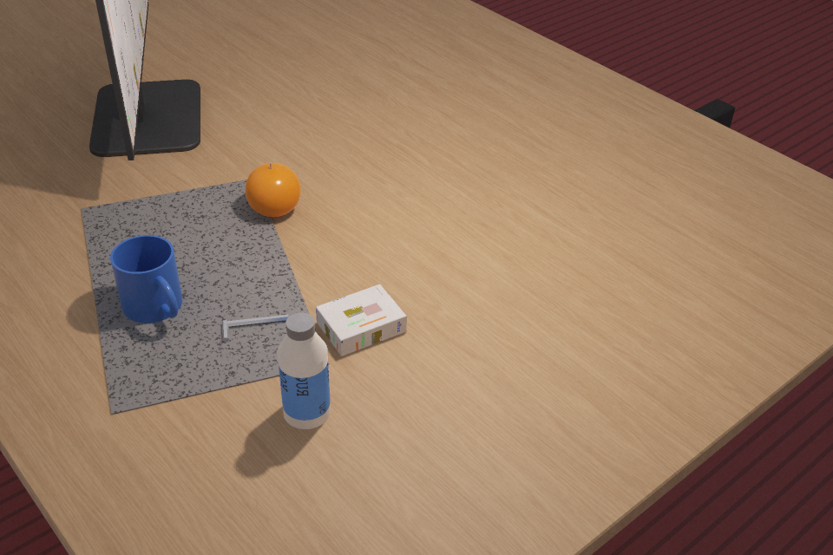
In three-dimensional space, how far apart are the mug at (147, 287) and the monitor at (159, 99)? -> 55 cm.
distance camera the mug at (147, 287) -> 116 cm.
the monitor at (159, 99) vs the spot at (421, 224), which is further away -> The monitor at (159, 99).
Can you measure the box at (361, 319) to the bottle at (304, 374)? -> 17 cm.
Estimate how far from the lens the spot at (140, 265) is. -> 122 cm.
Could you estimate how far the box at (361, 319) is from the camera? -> 117 cm.
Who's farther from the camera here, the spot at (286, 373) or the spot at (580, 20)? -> The spot at (580, 20).
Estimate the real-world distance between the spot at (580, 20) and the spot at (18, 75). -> 246 cm.
